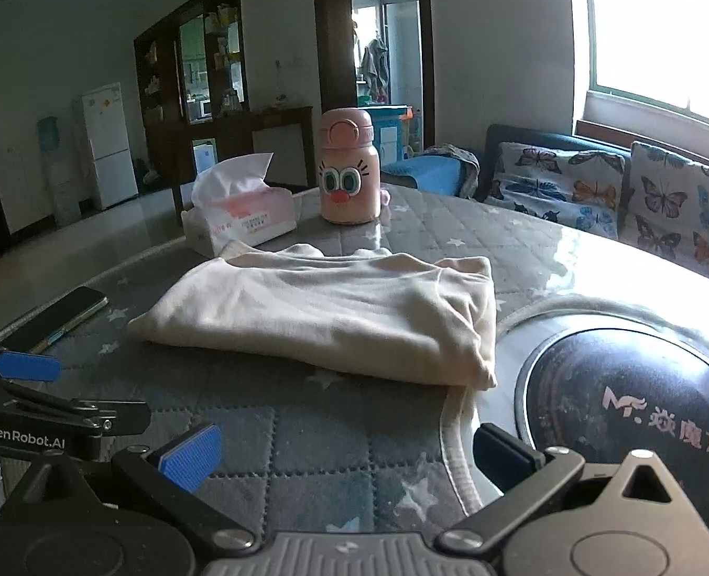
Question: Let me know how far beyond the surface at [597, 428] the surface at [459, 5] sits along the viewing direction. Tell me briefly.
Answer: The difference in camera distance, the surface at [459, 5] minus the surface at [597, 428], is 1.44m.

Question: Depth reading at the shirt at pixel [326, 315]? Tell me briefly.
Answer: The estimated depth of the shirt at pixel [326, 315] from the camera is 0.28m.

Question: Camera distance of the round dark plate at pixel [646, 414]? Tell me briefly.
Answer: The round dark plate at pixel [646, 414] is at a depth of 0.20m.

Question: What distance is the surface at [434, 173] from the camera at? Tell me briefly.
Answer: In camera coordinates, the surface at [434, 173] has a depth of 1.47m.

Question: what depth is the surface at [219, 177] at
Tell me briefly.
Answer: From where the picture was taken, the surface at [219, 177] is about 0.44m away.

